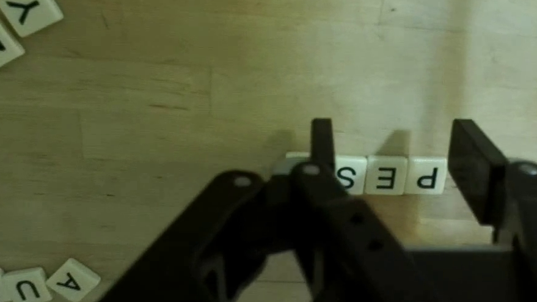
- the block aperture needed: 1.9 centimetres
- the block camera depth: 22.0 centimetres
